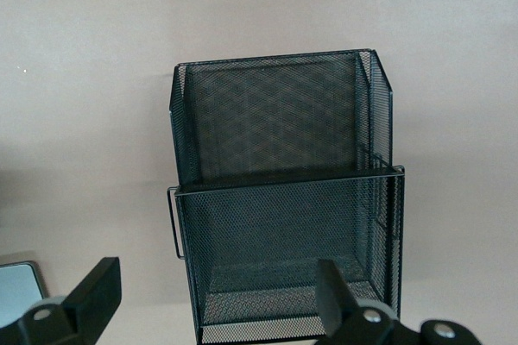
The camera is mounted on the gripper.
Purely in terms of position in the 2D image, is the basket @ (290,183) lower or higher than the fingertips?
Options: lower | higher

higher

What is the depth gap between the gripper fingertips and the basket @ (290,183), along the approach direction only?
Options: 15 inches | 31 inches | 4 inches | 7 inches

7 inches

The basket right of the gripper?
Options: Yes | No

Yes

